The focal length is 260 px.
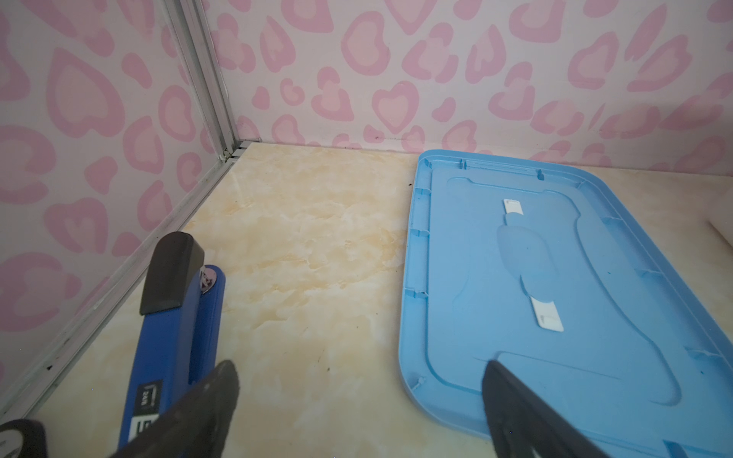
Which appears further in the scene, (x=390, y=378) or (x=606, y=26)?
(x=606, y=26)

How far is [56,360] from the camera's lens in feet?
0.695

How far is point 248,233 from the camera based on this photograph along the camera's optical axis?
0.287m

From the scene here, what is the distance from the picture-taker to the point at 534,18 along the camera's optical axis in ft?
1.076

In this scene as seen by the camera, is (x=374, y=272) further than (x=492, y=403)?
Yes

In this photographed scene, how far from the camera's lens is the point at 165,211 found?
365mm

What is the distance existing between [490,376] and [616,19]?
46.8 cm

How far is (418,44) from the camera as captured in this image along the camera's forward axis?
1.175ft

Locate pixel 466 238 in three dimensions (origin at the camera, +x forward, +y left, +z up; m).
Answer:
(0.278, -0.119, -0.010)

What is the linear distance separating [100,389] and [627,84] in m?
0.660

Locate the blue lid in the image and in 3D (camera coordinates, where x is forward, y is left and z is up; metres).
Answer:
[556,297], at (0.230, -0.180, -0.058)

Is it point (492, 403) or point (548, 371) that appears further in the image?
point (548, 371)

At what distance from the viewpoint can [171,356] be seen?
153 millimetres

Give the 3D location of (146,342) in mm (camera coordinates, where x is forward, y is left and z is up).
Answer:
(155, 127, -65)

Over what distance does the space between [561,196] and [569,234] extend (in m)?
0.074

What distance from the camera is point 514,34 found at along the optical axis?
13.39 inches

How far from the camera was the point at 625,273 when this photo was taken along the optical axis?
249mm

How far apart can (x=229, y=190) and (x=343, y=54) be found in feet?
0.802
